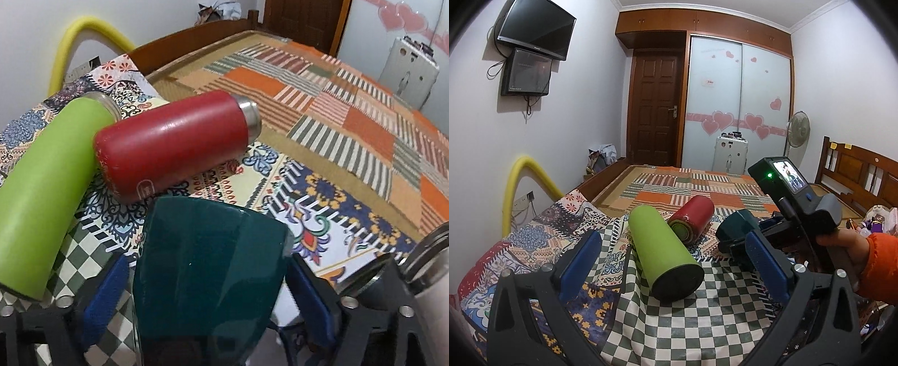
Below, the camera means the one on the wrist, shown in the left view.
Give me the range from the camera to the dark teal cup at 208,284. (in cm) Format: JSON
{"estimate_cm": 7.3}
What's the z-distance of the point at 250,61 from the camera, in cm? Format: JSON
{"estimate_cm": 75.7}
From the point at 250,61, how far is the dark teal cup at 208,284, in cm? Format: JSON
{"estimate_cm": 84.9}
